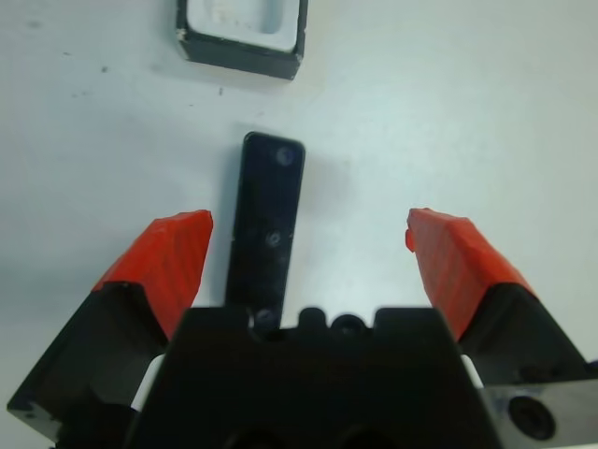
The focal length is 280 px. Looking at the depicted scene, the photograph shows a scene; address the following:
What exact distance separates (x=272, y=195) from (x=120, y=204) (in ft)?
0.228

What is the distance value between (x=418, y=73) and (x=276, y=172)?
10.0 centimetres

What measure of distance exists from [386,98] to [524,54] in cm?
9.8

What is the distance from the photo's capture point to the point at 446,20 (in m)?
0.153

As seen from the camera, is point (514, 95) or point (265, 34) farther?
point (514, 95)

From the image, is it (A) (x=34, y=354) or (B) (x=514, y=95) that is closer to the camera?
(A) (x=34, y=354)

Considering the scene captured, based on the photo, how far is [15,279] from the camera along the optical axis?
0.120 m

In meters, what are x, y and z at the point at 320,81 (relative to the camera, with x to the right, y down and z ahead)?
(0.007, -0.081, 0.140)

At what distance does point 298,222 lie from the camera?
0.147 meters

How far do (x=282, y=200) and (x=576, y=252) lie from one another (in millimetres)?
209

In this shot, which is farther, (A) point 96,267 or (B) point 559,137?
(B) point 559,137

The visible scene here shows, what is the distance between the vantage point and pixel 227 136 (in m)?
0.133

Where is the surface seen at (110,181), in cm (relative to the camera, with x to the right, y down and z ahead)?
(-8.8, -2.7, 12.4)

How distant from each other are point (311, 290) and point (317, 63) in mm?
116

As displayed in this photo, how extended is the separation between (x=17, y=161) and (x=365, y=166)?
0.520 ft

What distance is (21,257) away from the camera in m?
0.120

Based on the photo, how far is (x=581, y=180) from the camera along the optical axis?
185 millimetres

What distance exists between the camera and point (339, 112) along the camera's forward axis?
5.68 inches

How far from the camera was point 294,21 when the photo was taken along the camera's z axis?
0.369ft

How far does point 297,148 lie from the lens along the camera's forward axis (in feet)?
0.416

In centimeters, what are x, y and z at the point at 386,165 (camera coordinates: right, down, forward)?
(4.3, -4.3, 15.4)
